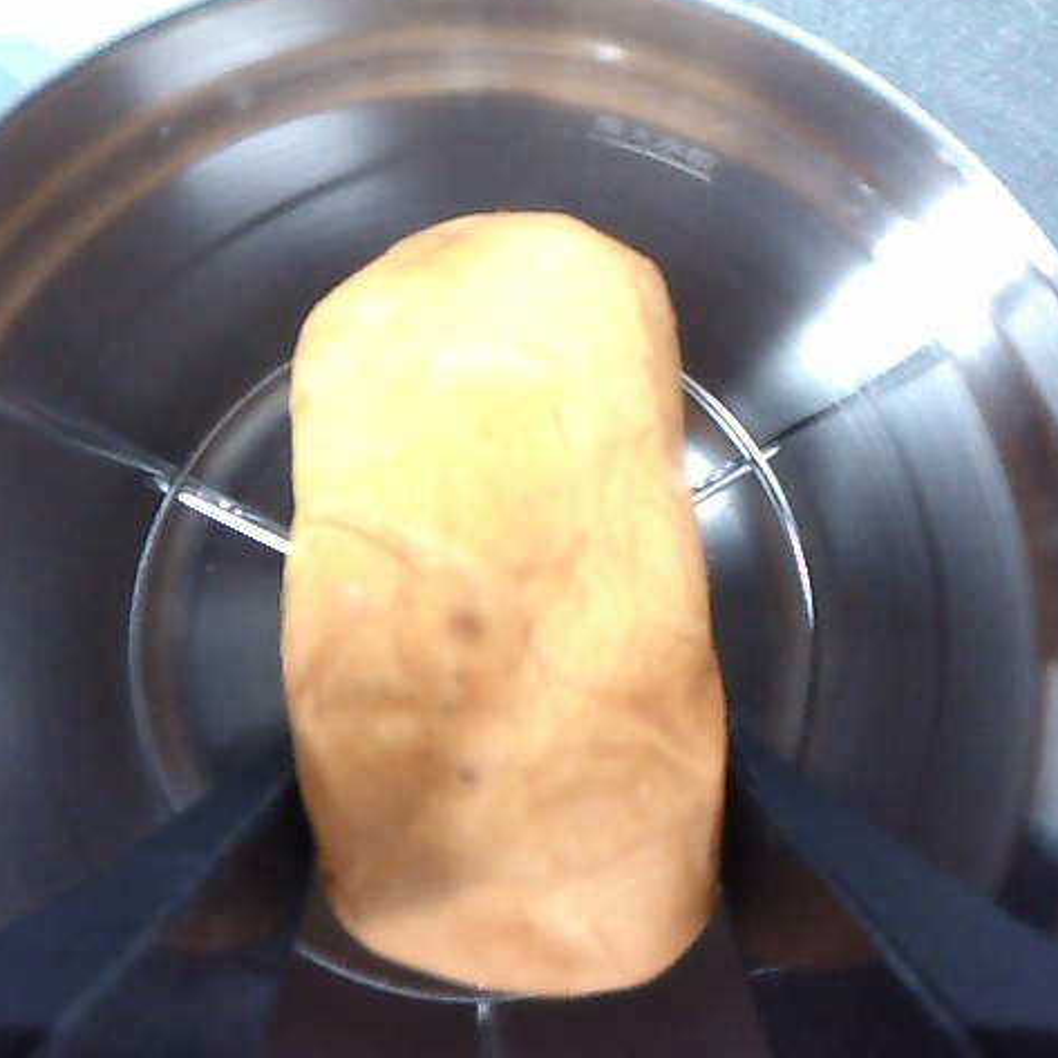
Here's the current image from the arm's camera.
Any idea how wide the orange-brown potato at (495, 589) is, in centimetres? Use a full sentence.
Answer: To fit around the orange-brown potato at (495, 589), the fingers should spread 4.3 cm.
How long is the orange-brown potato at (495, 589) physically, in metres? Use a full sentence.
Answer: The longest measurement of the orange-brown potato at (495, 589) is around 0.080 m.
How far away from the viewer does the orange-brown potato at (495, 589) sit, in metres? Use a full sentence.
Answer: The estimated depth of the orange-brown potato at (495, 589) from the camera is 0.095 m.
